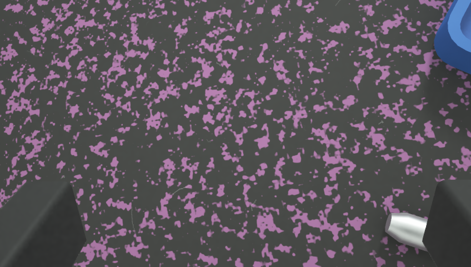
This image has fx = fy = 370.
### what in-plane offset gets the end effector aligned with the plug in the wrist cam view
(1) right 3 inches, down 2 inches
(2) left 3 inches, down 2 inches
(3) right 3 inches, up 2 inches
(4) left 3 inches, up 2 inches
1

### I need to line up with pixel column 106, row 232. How far sideways?
(1) right 3 inches
(2) left 3 inches
2

### Along the gripper's pointing direction, would the plug lie beyond a 1 inch advance?
(1) No
(2) Yes
2

### You're trying to reach pixel column 447, row 118. Move left or right?
(1) left
(2) right
2

### Estimate how far pixel column 126, row 134 sits to the left or right of the gripper tips.
(1) right 3 inches
(2) left 3 inches
2

